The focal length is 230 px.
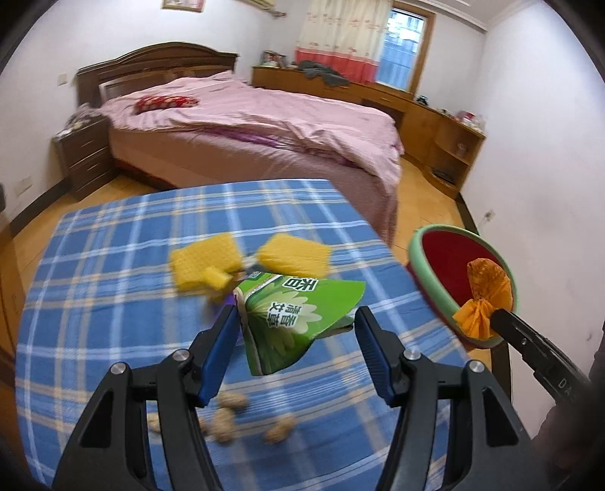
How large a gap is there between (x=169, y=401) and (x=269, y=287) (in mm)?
79

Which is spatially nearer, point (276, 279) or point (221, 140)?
point (276, 279)

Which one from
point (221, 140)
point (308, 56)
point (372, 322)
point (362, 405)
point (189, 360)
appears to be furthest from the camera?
point (308, 56)

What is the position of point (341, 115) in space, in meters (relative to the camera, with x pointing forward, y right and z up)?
(1.332, 0.275, 0.881)

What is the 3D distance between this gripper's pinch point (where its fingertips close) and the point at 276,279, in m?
0.022

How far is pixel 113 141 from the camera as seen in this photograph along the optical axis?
109.6 cm

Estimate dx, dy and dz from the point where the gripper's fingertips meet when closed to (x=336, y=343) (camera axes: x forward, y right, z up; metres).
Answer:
(0.083, 0.036, -0.057)

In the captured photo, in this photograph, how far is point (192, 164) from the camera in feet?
3.240

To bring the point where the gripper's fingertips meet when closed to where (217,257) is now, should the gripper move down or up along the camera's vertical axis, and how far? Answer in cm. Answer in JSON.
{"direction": "up", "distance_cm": 2.7}

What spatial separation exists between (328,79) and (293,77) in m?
0.506

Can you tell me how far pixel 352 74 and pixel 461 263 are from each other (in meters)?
3.260

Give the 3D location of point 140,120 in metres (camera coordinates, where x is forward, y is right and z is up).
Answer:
(1.018, -0.981, 0.799)

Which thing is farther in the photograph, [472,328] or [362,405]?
[362,405]

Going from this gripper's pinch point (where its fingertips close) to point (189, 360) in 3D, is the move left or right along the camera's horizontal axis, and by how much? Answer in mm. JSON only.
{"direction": "left", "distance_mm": 39}

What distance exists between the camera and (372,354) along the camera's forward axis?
8.7 centimetres

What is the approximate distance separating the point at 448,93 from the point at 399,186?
1920 mm

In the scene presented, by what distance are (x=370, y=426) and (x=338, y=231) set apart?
0.871 ft

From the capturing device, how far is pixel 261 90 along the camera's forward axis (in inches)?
77.42

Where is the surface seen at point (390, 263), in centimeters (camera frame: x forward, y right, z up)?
(31.0, 12.7, -2.0)

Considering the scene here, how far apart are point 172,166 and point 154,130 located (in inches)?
9.93

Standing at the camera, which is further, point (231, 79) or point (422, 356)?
point (231, 79)

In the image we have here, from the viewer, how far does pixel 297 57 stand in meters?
2.586

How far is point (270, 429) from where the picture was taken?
141 millimetres

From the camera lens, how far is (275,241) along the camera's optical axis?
0.272 metres

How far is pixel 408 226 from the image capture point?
147.1 centimetres

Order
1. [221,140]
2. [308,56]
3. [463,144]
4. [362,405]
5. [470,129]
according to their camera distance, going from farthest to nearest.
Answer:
[308,56] > [463,144] > [470,129] > [221,140] > [362,405]

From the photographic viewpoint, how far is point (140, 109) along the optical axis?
41.22 inches
